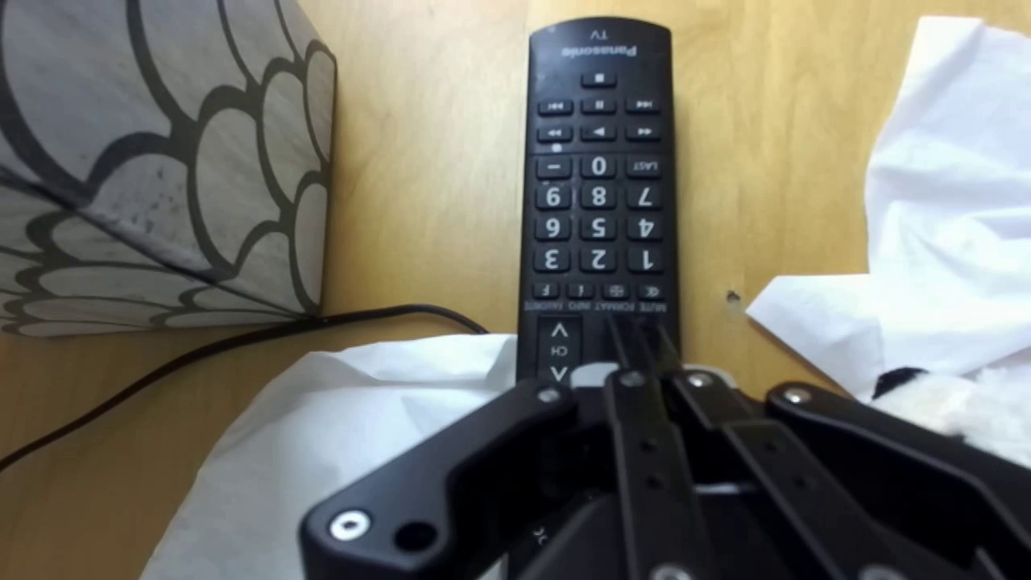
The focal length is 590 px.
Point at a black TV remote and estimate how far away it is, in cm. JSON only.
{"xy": [599, 206], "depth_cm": 19.1}
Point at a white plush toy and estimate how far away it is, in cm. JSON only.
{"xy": [975, 409], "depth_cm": 13.8}
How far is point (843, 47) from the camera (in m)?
0.223
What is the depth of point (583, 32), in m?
0.209
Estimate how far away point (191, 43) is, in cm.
15.0
